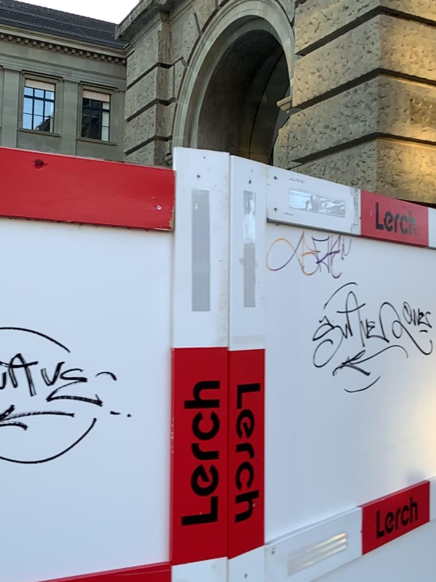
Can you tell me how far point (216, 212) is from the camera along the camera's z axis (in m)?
1.79

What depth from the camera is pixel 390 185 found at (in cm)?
265

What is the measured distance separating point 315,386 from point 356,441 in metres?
0.30

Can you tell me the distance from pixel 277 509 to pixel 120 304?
76 cm

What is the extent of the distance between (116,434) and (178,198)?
586 mm

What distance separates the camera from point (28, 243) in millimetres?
1591

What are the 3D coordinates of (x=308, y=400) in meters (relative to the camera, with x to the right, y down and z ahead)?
(0.26, 0.31, 2.09)

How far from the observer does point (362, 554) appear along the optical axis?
7.50 ft

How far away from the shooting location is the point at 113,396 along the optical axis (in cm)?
169

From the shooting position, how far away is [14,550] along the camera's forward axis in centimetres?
156

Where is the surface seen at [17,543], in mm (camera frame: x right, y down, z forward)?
(-427, 540, 1567)

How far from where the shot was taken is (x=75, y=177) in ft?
5.31

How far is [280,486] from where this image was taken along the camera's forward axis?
2.01 meters

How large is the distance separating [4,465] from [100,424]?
0.75 ft

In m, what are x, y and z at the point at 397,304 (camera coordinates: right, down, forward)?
(0.62, 0.05, 2.51)

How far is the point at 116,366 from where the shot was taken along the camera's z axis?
170cm
